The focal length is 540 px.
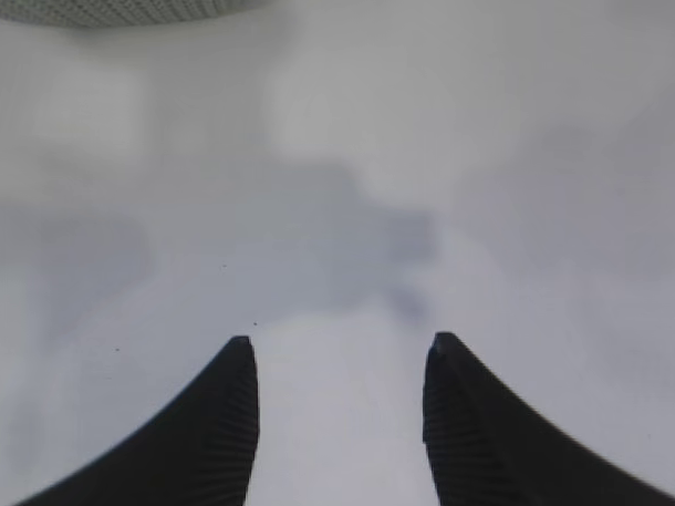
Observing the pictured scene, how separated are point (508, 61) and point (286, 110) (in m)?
0.102

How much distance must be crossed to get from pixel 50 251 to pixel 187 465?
7.31 inches

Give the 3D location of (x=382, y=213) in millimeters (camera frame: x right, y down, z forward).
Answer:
(19, -17, 234)

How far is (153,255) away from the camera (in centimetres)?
22.9

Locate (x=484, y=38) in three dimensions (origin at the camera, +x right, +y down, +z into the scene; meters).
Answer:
(0.066, -0.096, 0.241)

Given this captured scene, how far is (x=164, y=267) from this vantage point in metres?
0.229

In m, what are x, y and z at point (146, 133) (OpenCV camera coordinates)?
(-0.081, -0.051, 0.232)

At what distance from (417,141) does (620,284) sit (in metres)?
0.107

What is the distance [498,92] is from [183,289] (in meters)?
0.161

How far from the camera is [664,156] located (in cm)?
24.0

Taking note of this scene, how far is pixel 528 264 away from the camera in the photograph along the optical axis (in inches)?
9.24

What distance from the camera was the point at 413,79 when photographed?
238 millimetres

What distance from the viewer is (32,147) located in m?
0.230

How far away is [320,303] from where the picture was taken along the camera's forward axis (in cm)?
23.0

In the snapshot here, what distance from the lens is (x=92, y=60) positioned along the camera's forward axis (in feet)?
0.766

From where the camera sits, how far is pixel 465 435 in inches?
3.58

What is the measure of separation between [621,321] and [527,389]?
0.050 m

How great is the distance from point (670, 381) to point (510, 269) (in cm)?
8.2
